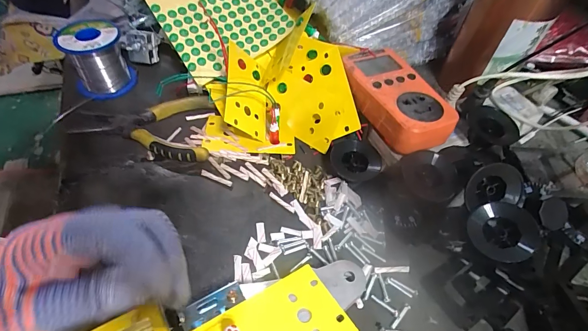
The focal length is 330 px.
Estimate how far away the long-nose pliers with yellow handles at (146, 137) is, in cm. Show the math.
Edge pixels: (67, 132), (213, 105)
True span ~ 15.5 cm
Span in the image = sqrt((213 - 67)**2 + (132 - 105)**2) = 148 px
Depth = focal length * true span / span in the image = 330 * 15.5 / 148 = 34.6 cm
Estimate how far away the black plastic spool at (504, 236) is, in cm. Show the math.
Edge pixels: (467, 232), (540, 232)
True span ~ 5.8 cm
Span in the image = 540 - 467 = 73 px
Depth = focal length * true span / span in the image = 330 * 5.8 / 73 = 26.2 cm
